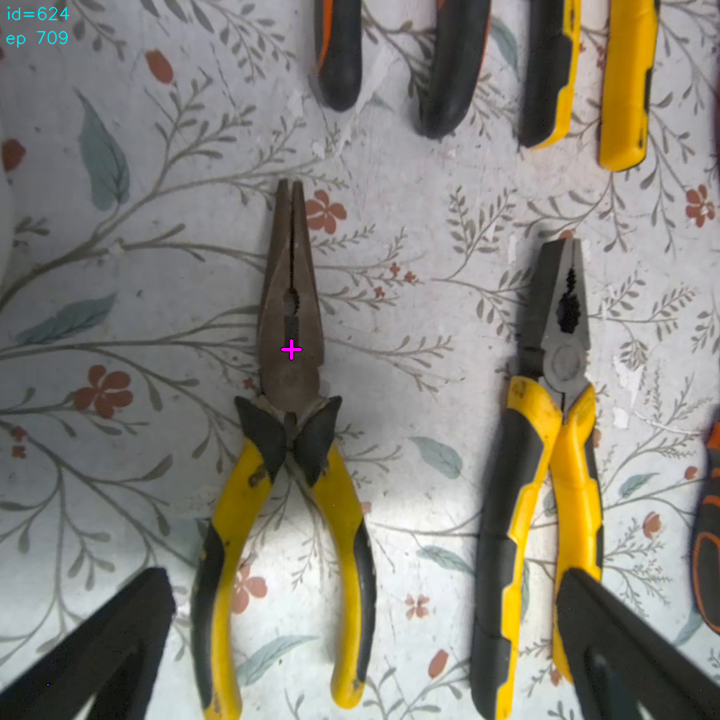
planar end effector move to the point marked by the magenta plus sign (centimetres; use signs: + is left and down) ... 2.1, -3.6
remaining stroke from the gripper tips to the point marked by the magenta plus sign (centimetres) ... 4.8
